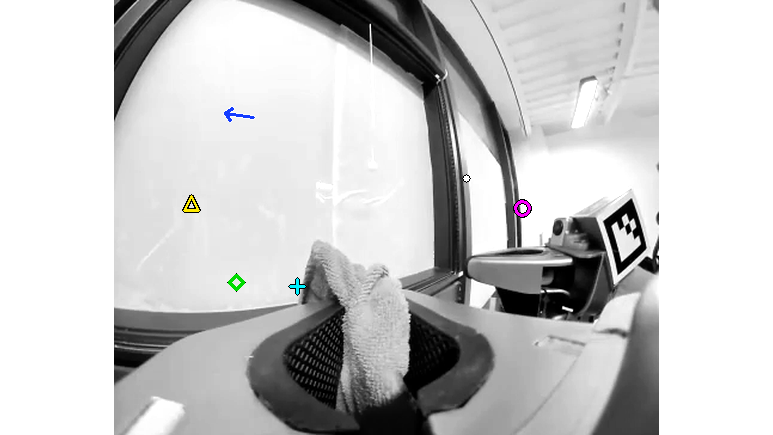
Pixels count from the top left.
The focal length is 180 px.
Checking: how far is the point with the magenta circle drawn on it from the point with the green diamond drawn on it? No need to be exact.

About 147 inches, straight-line.

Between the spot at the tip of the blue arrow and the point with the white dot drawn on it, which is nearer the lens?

The spot at the tip of the blue arrow is nearer.

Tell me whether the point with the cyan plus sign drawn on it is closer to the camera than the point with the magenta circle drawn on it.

yep

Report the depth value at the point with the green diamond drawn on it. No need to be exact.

Approximately 8 inches.

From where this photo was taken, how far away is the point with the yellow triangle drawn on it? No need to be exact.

The camera is 6 inches from the point with the yellow triangle drawn on it.

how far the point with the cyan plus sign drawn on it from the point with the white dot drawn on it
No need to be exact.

It's about 25 inches.

